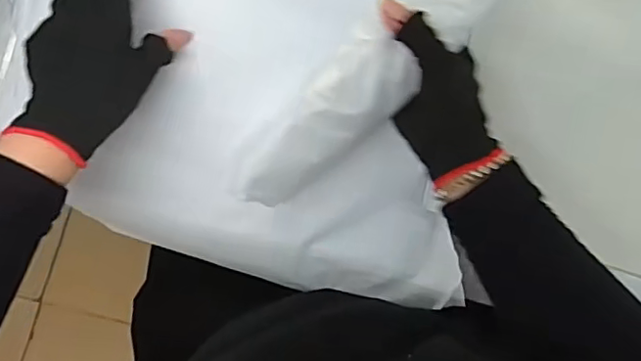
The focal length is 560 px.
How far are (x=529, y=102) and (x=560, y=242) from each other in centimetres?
33.6

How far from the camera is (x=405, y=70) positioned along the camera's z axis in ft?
1.31

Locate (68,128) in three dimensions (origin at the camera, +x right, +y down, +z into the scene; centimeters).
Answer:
(-17.2, -3.8, 40.5)

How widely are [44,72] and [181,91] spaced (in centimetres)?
11.7

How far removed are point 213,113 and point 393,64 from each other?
188 mm

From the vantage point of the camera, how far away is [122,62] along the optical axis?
1.388 ft

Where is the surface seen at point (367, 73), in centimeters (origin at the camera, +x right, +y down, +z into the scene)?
(3.5, -7.9, 40.5)

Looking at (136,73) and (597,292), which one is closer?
(597,292)

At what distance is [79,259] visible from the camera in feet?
4.16

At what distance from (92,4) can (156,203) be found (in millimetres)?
170

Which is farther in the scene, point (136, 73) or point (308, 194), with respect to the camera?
point (308, 194)

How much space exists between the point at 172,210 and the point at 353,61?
8.27 inches

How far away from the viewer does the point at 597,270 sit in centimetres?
37.4

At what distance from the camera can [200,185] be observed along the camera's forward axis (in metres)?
0.50

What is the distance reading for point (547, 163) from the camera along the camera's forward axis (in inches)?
27.51

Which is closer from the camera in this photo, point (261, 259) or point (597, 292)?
point (597, 292)

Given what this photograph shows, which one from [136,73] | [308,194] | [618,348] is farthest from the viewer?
[308,194]

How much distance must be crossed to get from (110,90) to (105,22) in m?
0.05

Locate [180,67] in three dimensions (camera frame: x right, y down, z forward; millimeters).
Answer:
(-123, -103, 506)

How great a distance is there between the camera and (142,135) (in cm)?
49.6

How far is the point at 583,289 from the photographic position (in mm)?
377

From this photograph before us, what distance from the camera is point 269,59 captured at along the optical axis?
0.53 meters

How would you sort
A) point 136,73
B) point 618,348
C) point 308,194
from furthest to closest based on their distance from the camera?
1. point 308,194
2. point 136,73
3. point 618,348
